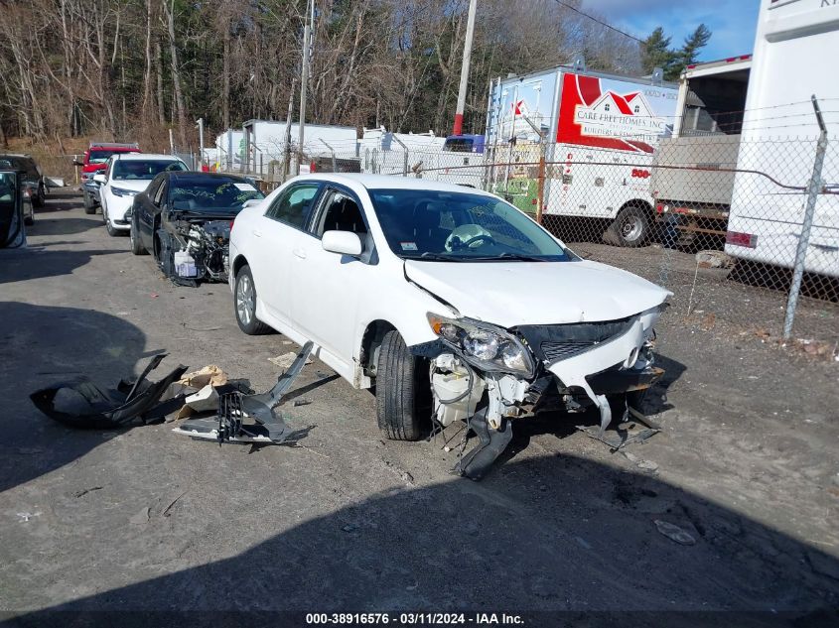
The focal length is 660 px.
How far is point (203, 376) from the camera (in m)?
5.160
